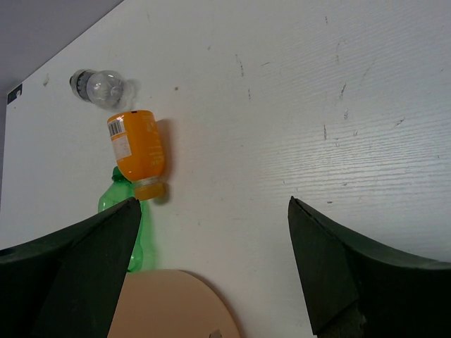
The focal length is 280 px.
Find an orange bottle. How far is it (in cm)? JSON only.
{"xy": [134, 130], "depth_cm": 35.6}
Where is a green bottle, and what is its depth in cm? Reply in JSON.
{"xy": [120, 191], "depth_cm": 40.6}
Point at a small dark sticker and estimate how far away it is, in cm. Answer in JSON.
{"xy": [16, 91], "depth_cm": 78.7}
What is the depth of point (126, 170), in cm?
36.5
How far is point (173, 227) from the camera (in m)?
0.38
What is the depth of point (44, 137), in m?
0.65
